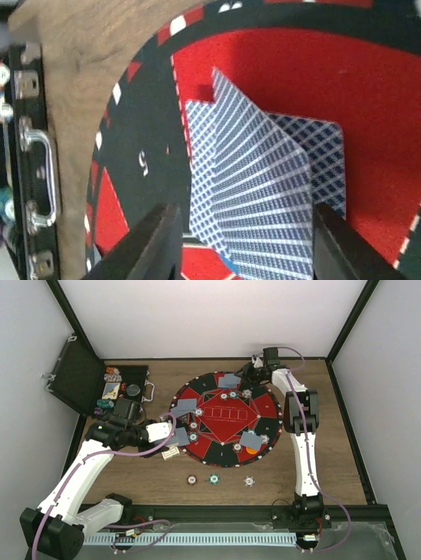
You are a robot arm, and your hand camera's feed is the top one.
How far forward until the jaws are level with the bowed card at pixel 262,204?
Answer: 2.2 cm
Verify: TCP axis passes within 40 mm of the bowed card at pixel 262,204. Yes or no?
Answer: yes
